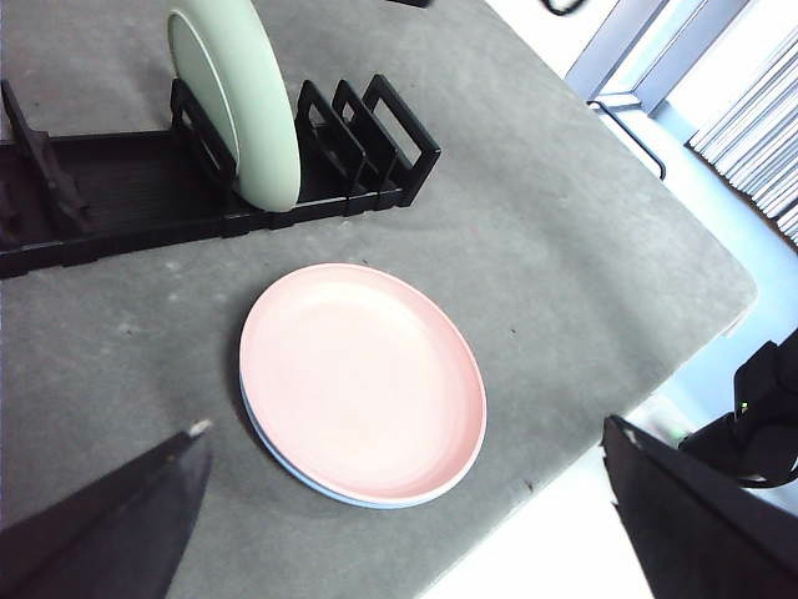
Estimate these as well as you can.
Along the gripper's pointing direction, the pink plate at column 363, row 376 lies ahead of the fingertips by 303 millimetres.
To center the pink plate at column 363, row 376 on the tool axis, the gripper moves 38 millimetres to the left and 148 millimetres down.
